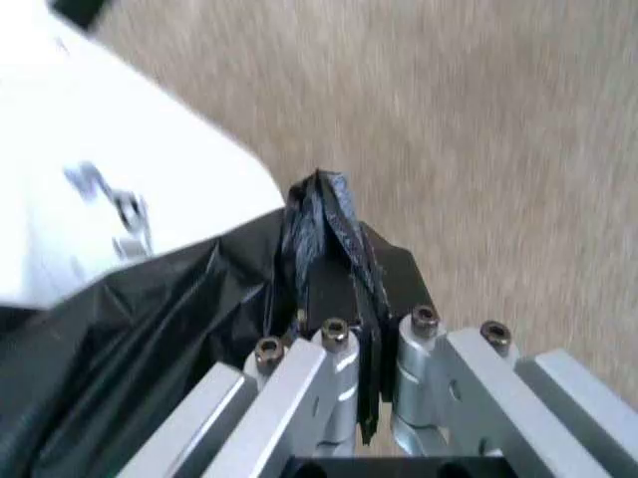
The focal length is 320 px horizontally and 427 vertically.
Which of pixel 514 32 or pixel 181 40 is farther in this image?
pixel 181 40

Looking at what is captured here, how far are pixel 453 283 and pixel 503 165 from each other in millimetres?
90

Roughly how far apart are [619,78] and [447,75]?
131mm

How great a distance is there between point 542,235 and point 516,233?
0.02m

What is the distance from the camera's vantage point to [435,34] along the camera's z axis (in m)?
0.31

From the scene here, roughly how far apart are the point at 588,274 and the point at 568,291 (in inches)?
0.69

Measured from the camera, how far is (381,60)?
323 millimetres

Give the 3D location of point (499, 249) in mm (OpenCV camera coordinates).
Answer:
(164, 6, 284)

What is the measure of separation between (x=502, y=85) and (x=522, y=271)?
125 mm

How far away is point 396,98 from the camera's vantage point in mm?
317

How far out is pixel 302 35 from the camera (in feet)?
1.16

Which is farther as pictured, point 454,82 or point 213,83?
point 213,83

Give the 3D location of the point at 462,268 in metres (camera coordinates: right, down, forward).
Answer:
(0.134, 0.019, 0.294)

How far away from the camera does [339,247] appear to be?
119mm

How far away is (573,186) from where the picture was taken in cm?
26.7

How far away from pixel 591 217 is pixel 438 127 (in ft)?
0.45

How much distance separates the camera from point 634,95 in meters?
0.26

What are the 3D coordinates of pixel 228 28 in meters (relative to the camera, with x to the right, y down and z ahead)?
(-0.103, -0.191, 0.386)

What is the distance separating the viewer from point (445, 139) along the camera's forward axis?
0.989ft

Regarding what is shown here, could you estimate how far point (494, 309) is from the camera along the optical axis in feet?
0.93

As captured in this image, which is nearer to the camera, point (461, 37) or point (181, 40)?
point (461, 37)
